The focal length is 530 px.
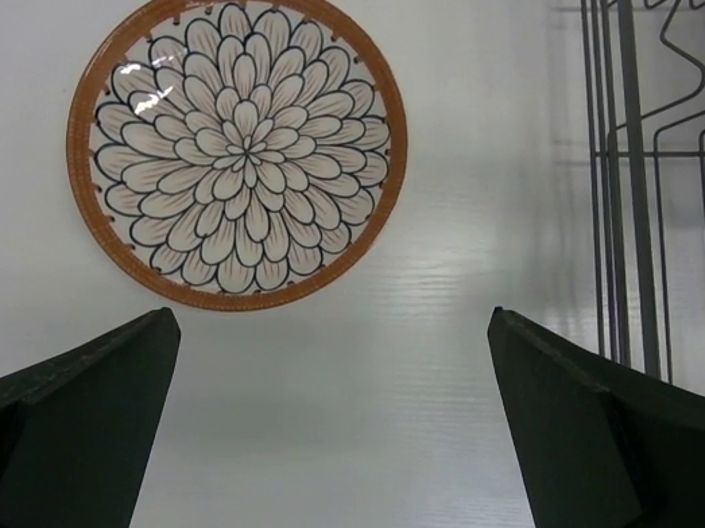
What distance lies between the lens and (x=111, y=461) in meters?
0.112

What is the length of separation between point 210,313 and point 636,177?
0.963 ft

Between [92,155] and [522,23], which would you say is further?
[522,23]

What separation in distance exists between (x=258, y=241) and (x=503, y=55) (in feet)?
0.676

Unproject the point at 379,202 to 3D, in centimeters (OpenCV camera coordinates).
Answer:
(1.6, -3.8, 32.4)

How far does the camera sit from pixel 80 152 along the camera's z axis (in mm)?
315

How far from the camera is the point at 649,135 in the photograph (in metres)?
0.349

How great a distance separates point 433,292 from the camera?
342 mm

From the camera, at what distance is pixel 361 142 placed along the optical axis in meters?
0.337

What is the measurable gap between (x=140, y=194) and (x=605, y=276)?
0.997 ft

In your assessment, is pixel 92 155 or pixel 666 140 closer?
pixel 92 155

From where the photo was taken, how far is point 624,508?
78 millimetres

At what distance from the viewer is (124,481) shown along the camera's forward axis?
0.118m

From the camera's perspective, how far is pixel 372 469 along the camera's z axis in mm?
334

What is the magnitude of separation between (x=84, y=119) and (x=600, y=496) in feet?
1.095

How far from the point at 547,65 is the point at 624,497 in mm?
335

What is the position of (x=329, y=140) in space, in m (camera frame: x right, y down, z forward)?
(-0.015, -0.080, 0.343)

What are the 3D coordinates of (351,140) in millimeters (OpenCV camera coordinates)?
(-1, -80, 340)

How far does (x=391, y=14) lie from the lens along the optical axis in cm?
35.2

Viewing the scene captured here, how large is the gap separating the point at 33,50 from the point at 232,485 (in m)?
0.312
